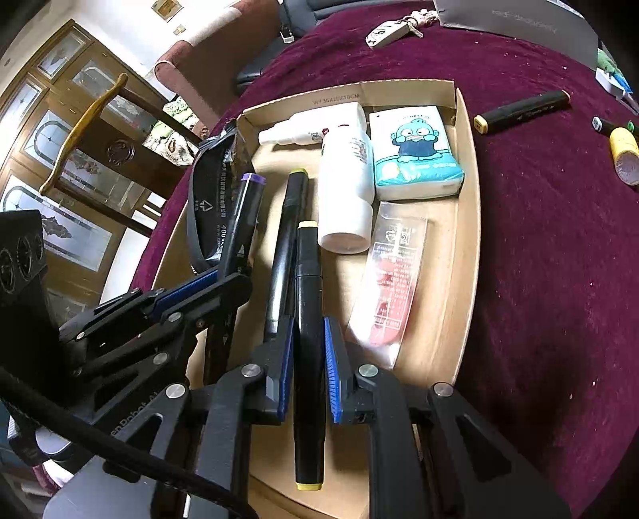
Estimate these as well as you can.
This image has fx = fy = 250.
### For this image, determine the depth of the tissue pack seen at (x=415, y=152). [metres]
About 0.126 metres.

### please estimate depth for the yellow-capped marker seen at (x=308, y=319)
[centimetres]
About 11.4 centimetres.

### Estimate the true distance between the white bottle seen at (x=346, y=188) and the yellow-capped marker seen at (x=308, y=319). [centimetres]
About 7.2 centimetres.

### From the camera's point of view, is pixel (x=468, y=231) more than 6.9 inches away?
No.

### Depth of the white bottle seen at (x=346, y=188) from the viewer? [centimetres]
About 12.8 centimetres.

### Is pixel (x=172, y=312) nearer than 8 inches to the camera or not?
Yes.

